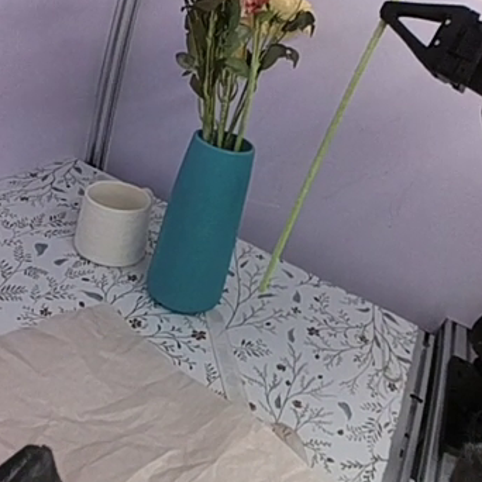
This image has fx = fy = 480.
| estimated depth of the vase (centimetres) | 52.9 |
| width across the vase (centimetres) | 8.5 |
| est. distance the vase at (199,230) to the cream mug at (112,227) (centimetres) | 13.6 |
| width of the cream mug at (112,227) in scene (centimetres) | 9.0 |
